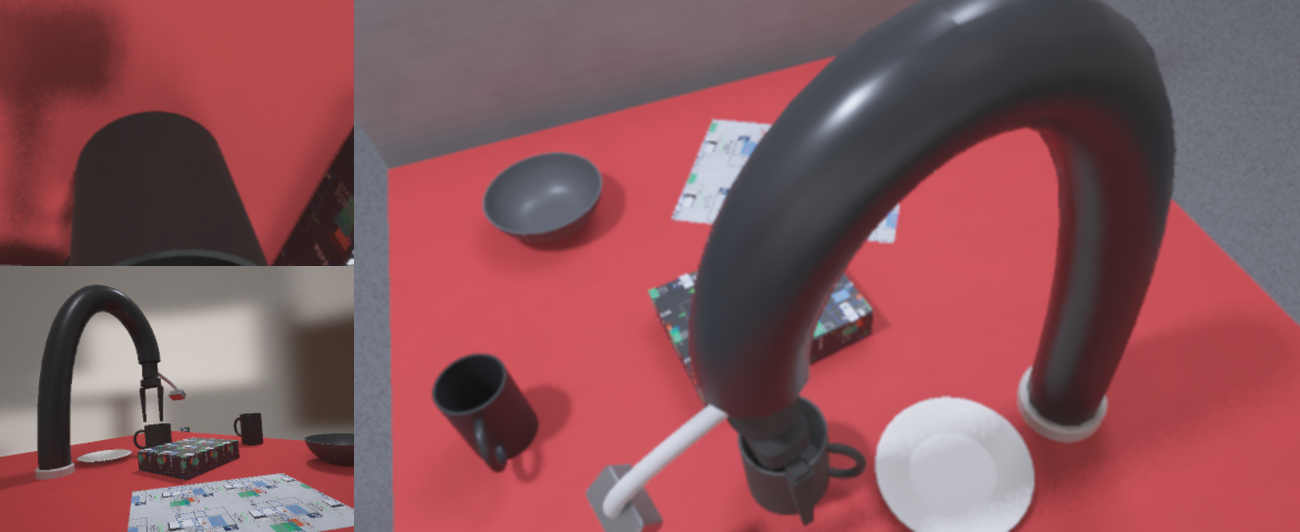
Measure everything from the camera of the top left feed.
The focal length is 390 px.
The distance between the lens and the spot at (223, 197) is 157 mm.
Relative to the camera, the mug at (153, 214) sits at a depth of 137 mm.
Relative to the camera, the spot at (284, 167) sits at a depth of 232 mm.
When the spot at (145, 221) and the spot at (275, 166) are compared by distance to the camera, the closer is the spot at (145, 221).
